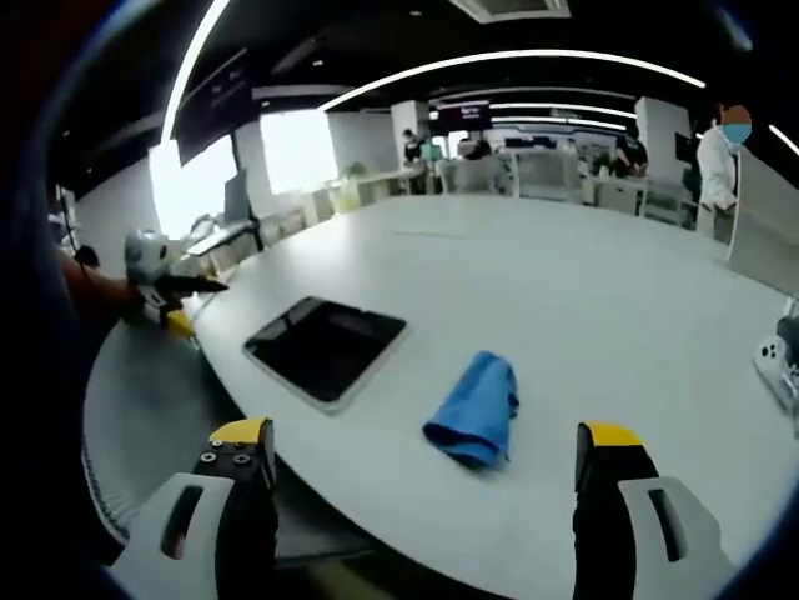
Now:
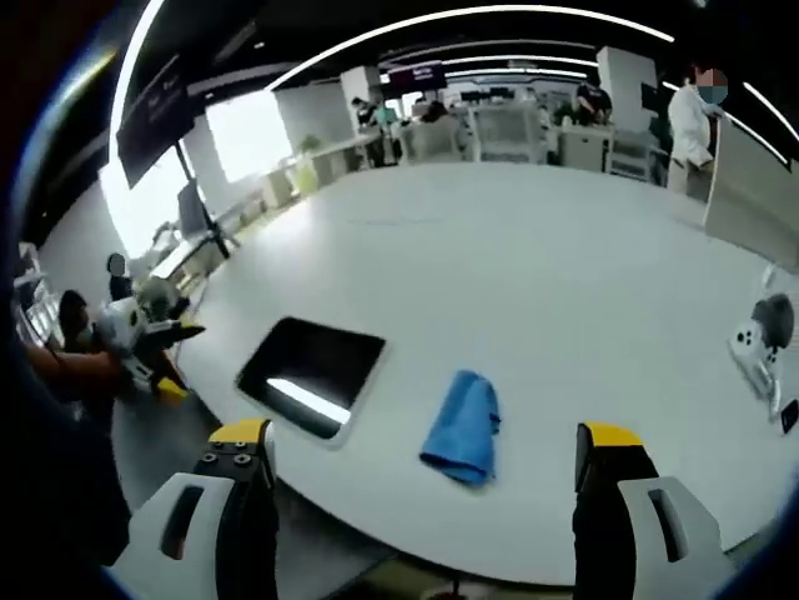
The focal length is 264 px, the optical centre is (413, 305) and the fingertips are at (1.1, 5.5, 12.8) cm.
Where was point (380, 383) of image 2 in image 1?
[394, 359]
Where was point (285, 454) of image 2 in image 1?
[281, 419]
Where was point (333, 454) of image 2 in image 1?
[331, 419]
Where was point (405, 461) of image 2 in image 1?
[407, 435]
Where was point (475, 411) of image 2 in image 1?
[493, 388]
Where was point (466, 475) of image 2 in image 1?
[478, 453]
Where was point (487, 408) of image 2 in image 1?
[506, 387]
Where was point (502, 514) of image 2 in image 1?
[509, 508]
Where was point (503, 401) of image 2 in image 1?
[522, 386]
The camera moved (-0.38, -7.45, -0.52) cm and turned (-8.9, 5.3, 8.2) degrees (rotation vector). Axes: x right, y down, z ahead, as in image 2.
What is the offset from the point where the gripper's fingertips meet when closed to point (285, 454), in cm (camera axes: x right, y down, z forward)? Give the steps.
In image 1: (281, 419)
Lens distortion: too large to triangulate
Depth by eye ≈ 25.2 cm
Right of the camera ≈ -15.5 cm
Down from the camera ≈ 17.9 cm
Offset = (right, down, depth) - fingertips = (-15.5, 17.9, 25.2) - (1.1, 5.5, 12.8) = (-16.6, 12.4, 12.4) cm
Between the fingers? no
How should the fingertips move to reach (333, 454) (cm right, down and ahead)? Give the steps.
In image 1: (331, 419)
Lens distortion: too large to triangulate
Depth by eye ≈ 24.8 cm
Right of the camera ≈ -8.8 cm
Down from the camera ≈ 16.4 cm
Offset = (right, down, depth) - fingertips = (-8.8, 16.4, 24.8) - (1.1, 5.5, 12.8) = (-9.9, 10.9, 12.0) cm
Between the fingers? no
